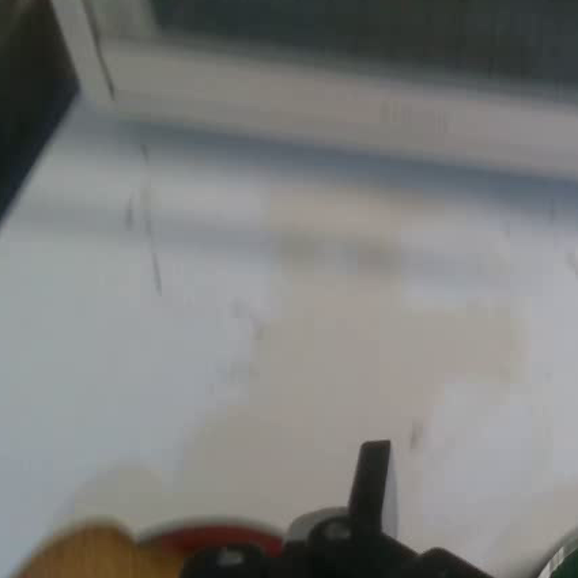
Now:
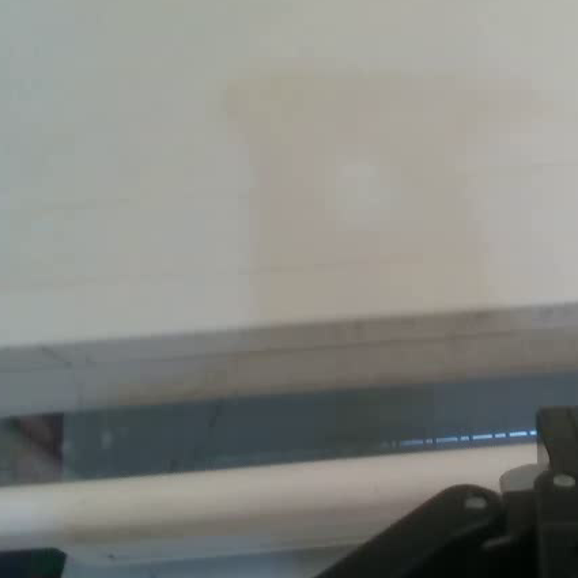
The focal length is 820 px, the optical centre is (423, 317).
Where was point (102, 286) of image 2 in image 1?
out of view
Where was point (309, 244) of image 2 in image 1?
out of view
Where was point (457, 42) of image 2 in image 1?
out of view
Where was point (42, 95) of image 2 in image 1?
out of view
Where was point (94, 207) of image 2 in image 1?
out of view
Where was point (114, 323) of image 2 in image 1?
out of view
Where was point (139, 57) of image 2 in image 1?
out of view
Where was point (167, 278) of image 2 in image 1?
out of view
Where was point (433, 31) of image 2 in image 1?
out of view
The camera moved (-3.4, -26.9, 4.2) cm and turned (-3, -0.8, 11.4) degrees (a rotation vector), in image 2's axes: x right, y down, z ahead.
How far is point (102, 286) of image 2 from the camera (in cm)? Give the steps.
In image 1: out of view, so can't triangulate
Depth by eye ~ 26.7 cm
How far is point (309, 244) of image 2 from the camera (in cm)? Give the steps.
In image 1: out of view, so can't triangulate
Depth by eye ~ 27.1 cm
